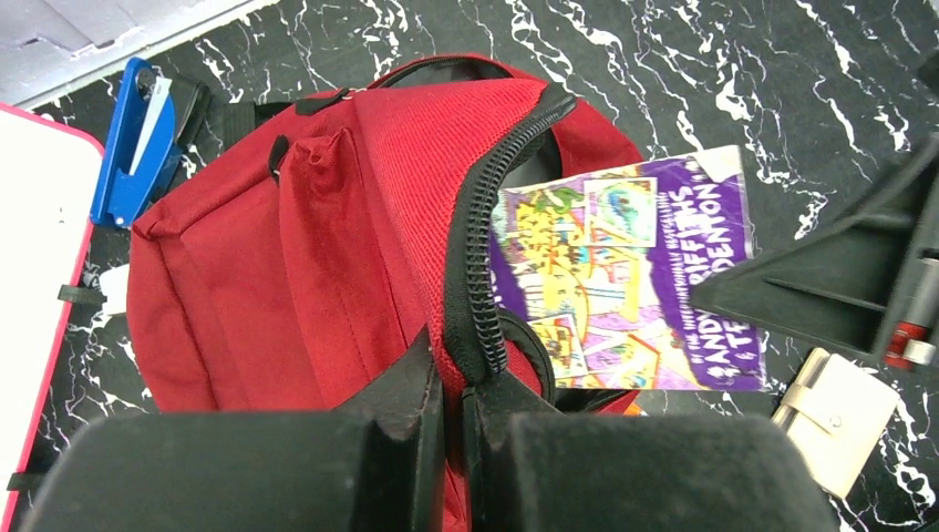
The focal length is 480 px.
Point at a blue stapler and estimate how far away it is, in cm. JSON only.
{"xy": [161, 108], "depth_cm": 41.5}
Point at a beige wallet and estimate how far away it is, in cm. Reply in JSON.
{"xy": [833, 415], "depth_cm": 40.8}
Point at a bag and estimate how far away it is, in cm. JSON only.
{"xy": [308, 254], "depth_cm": 26.1}
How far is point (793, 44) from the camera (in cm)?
46.7
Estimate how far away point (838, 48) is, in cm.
46.8
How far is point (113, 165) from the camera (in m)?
0.403
